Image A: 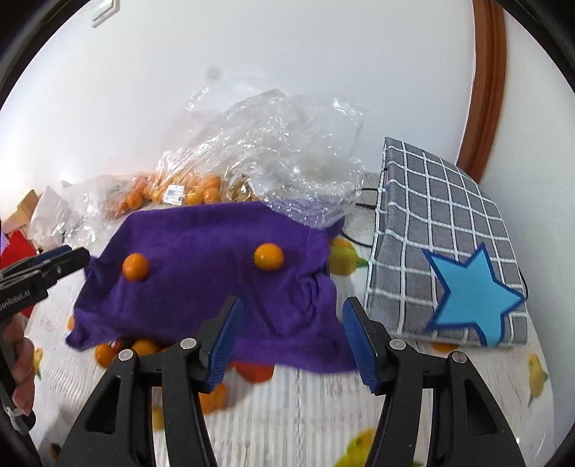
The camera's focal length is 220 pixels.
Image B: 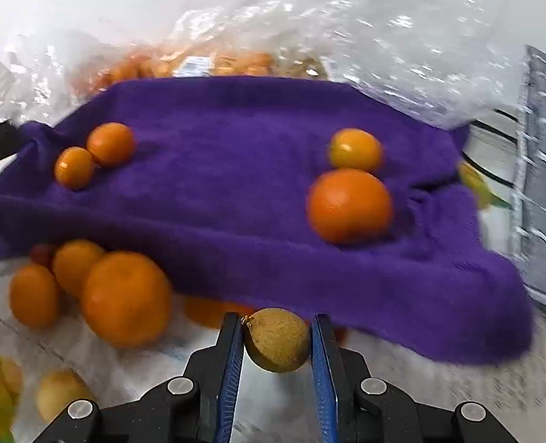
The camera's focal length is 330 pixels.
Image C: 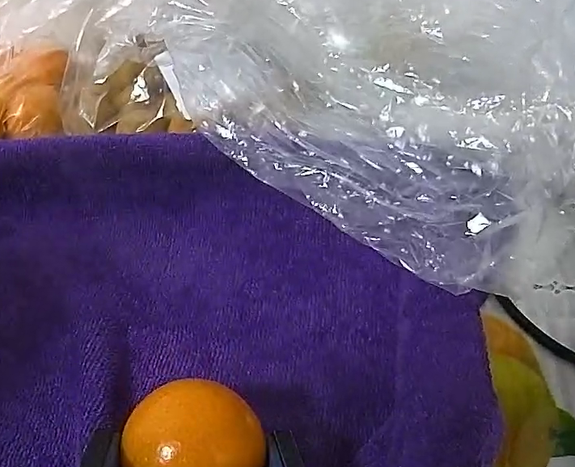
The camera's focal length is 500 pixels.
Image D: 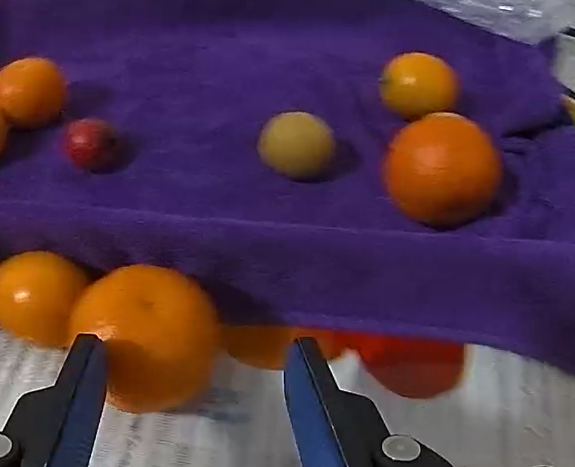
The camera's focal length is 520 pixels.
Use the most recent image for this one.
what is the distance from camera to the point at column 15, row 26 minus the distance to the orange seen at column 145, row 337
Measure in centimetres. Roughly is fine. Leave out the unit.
16
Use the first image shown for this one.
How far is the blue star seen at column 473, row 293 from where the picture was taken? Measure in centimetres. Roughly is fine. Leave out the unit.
19
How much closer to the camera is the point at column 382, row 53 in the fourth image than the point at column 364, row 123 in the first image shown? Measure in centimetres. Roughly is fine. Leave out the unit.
11
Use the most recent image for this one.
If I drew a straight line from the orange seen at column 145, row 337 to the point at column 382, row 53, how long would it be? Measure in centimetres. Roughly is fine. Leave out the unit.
21
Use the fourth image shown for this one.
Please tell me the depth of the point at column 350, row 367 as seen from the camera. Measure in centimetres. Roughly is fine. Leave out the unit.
16
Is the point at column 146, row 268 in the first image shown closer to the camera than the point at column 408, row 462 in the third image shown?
no
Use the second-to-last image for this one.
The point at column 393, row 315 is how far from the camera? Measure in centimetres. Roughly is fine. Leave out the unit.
15
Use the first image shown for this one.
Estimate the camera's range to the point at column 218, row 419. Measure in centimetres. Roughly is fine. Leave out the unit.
14
